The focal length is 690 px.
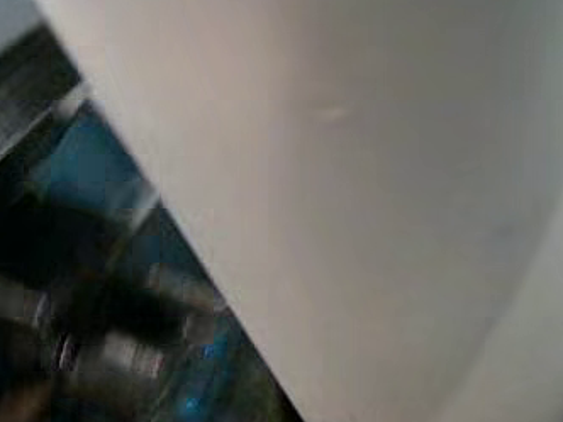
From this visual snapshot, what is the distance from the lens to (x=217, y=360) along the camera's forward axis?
0.219ft

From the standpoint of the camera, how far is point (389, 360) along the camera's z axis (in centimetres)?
5.5

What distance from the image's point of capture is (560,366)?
0.06m

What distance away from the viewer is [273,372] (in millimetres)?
63

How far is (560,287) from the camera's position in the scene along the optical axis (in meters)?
0.05

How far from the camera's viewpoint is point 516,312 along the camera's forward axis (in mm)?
53

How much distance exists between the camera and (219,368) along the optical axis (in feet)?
0.21

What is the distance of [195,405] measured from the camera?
0.06 meters

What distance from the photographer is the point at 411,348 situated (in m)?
0.05
